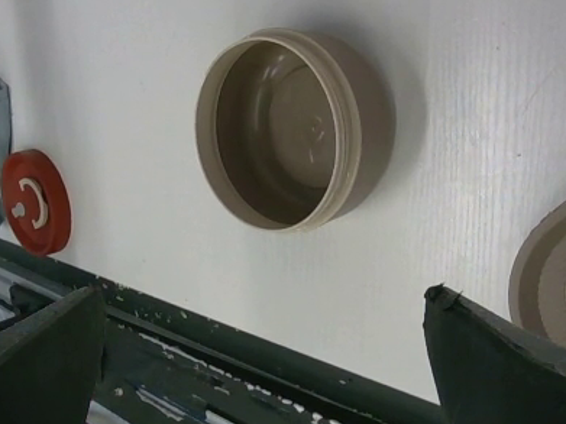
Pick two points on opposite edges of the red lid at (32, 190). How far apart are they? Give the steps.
Real size: about 11.0 cm
Edges: (23, 152), (48, 253)
Size in the image = sqrt((48 - 23)^2 + (253 - 152)^2) = 104 px
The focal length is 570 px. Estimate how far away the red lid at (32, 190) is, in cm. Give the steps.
Distance = focal length * real size / size in the image = 570 * 11.0 / 104 = 60.3 cm
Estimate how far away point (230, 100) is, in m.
0.357
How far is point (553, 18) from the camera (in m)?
0.252
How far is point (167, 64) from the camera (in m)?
0.432
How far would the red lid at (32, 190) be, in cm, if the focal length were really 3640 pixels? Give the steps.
Distance = focal length * real size / size in the image = 3640 * 11.0 / 104 = 385.0 cm
